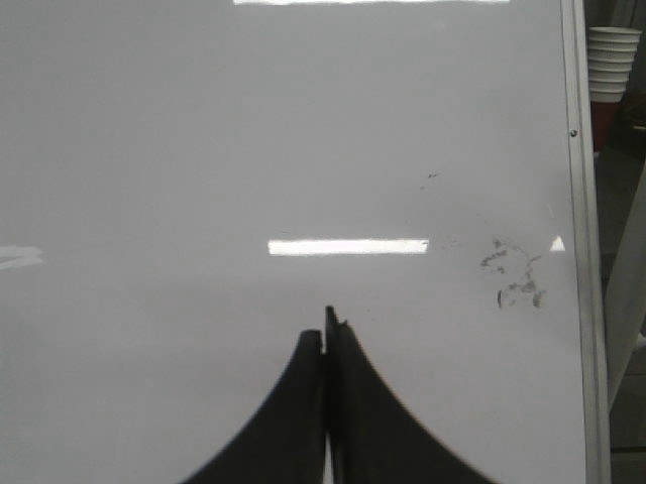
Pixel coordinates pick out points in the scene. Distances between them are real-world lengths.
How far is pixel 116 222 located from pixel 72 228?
37mm

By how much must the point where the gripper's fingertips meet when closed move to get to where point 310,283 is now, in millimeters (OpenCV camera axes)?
(-11, 14, 306)

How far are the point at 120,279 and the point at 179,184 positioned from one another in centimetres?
9.4

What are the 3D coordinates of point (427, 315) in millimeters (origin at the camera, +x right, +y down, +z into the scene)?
(91, 72, 423)

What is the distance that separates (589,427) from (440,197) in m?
0.227

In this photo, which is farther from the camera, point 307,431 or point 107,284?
point 107,284

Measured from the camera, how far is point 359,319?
422 mm

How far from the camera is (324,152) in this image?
430 millimetres

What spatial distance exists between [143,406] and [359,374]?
376mm

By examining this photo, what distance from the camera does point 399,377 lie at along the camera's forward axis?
1.373 ft

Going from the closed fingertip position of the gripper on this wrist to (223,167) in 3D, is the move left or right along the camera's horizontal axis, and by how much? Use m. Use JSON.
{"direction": "left", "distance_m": 0.086}

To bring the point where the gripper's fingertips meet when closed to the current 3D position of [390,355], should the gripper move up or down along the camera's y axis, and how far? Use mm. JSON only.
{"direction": "down", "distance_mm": 74}

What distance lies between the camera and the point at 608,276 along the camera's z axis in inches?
16.74

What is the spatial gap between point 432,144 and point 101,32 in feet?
0.988

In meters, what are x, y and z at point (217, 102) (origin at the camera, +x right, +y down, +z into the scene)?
(-0.088, -0.111, 0.430)

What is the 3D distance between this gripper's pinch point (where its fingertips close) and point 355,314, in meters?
0.309

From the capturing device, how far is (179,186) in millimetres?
425

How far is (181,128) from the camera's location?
16.87 inches

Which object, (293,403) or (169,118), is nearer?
(293,403)

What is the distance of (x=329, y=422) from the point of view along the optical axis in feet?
0.304

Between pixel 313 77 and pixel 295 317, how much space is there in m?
0.208

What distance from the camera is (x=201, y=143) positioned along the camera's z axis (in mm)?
428

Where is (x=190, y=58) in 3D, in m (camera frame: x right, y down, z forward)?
(-0.112, -0.148, 0.432)

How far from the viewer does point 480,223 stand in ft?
1.407

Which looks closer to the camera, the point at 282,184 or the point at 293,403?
the point at 293,403
